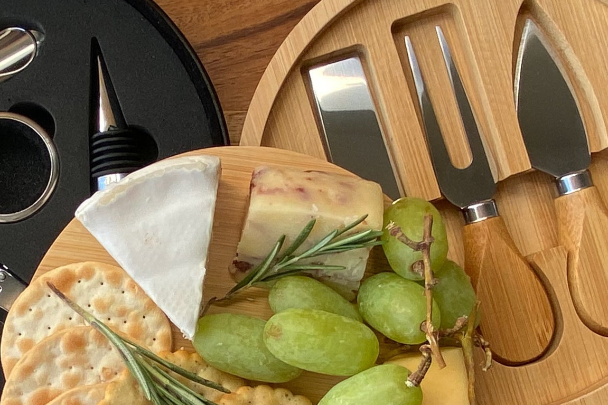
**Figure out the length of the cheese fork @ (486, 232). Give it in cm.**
13.3 centimeters.

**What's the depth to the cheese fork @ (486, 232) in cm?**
39.4 centimeters.

